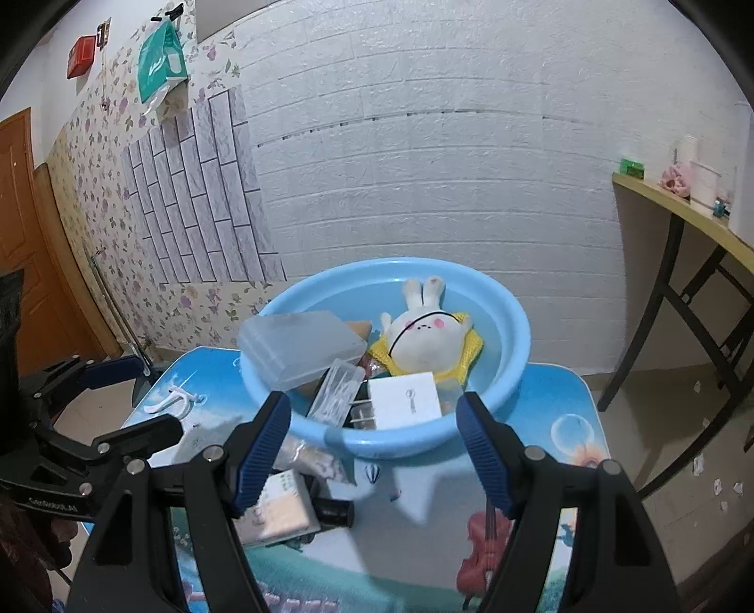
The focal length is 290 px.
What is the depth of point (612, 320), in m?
0.655
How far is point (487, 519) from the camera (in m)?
0.171
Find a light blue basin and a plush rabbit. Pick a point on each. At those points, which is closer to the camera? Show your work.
Light blue basin: at (359, 290), depth ≈ 35.5 cm
Plush rabbit: at (425, 339), depth ≈ 27.3 cm
Compare the depths: 27.3 < 35.5
Closer to the camera: plush rabbit
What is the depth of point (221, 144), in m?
0.599
